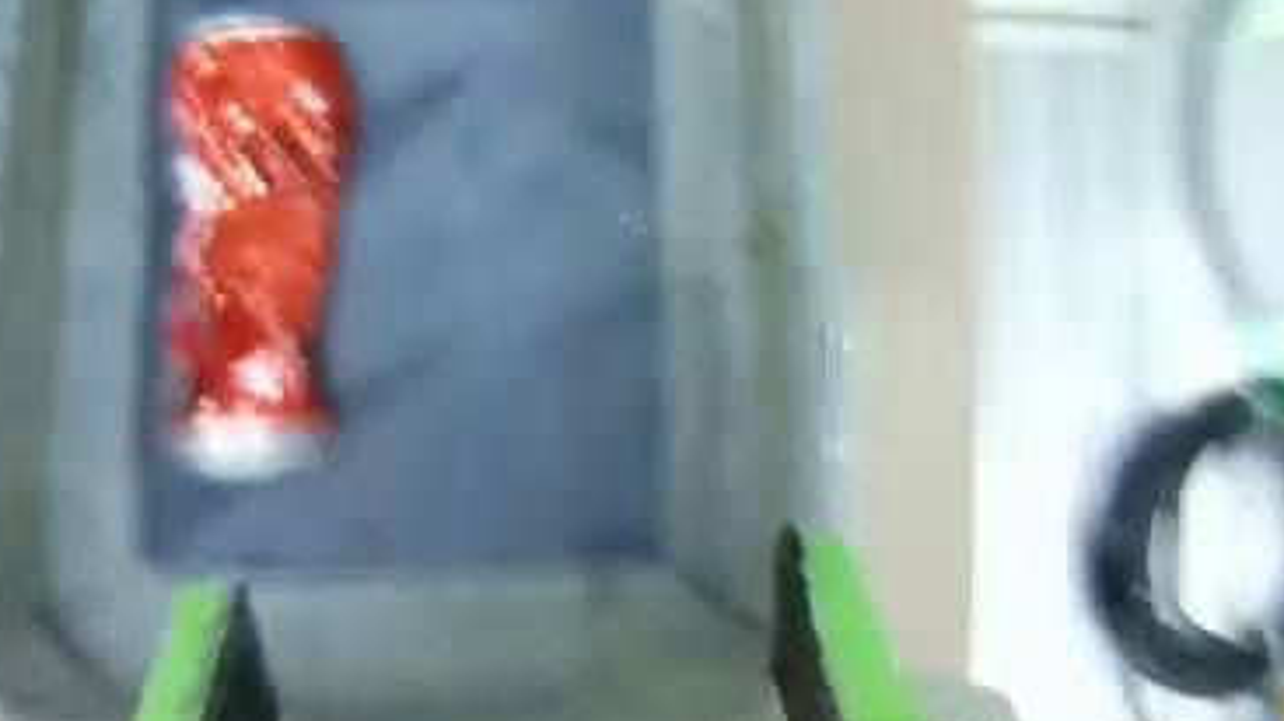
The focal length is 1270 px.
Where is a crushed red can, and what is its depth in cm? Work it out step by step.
Position in the image: (260, 99)
Endpoints: (177, 247), (335, 249)
Apparent size = √((335 - 177)² + (249 - 247)²) = 158 px
Real size ≈ 4.4 cm
Distance from the camera = focal length × real size / apparent size = 1270 × 4.4 / 158 = 35.4 cm
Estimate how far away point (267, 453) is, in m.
0.338
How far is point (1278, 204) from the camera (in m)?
0.451
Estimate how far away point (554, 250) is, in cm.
37.9
